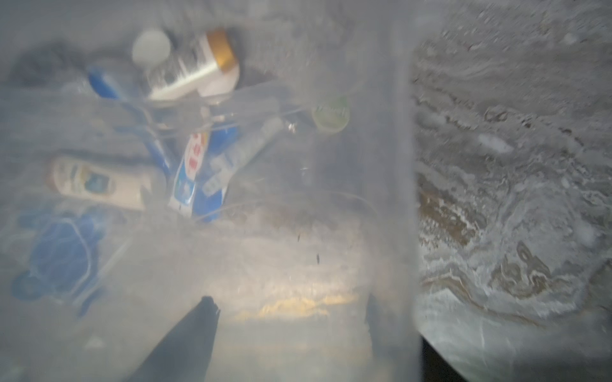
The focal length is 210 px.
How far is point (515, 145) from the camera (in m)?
0.21
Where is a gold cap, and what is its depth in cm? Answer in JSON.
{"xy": [226, 60], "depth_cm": 22.0}
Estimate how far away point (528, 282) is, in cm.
20.5
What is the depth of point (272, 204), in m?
0.21
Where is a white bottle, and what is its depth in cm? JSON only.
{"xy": [122, 186], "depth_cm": 21.8}
